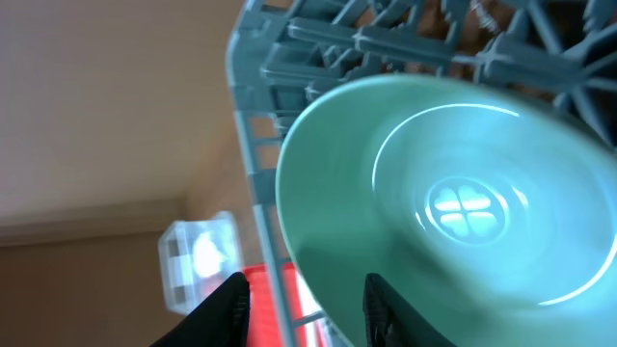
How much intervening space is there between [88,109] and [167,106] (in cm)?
11.8

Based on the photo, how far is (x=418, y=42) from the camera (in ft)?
0.621

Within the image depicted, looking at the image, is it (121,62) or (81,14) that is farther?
(121,62)

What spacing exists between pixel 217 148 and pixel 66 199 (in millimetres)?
472

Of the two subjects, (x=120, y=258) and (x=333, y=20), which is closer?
(x=333, y=20)

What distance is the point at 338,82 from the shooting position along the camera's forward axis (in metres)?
0.307

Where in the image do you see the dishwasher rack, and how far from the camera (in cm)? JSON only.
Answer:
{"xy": [319, 35], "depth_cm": 23.6}

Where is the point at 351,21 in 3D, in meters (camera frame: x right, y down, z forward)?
(0.043, -0.141, 0.291)

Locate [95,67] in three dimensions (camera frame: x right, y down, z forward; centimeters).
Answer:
(-28.3, -14.1, 41.8)

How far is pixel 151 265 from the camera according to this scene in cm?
102.5

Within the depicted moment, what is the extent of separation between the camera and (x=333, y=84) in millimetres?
308

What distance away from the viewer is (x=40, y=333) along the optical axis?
84.5 centimetres

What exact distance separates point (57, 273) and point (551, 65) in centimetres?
118.4

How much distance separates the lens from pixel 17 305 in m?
0.843

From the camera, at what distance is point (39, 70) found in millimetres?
397

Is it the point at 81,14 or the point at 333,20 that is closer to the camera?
the point at 333,20

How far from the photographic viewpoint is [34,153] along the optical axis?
576 mm

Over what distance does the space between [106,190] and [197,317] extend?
927 mm
